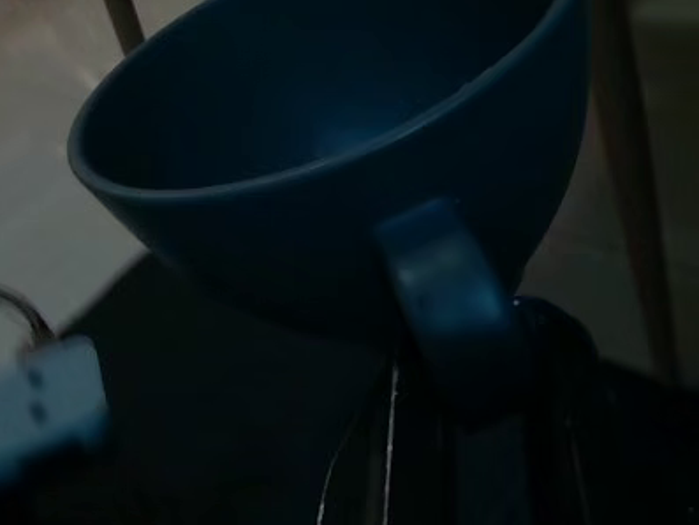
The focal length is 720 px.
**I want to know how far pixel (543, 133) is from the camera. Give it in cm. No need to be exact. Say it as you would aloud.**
Ten centimetres

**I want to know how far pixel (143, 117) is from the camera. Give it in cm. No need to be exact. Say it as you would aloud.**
Fifteen centimetres

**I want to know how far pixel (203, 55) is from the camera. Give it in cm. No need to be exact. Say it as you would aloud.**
Sixteen centimetres

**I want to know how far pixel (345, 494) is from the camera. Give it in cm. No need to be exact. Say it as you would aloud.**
Seven centimetres

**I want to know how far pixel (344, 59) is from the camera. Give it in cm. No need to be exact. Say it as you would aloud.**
Seventeen centimetres

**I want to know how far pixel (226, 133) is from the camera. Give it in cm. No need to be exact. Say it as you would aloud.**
Seventeen centimetres

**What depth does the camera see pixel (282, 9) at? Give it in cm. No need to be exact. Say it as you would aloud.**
Seventeen centimetres

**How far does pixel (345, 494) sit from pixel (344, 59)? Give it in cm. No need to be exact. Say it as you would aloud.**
Twelve centimetres

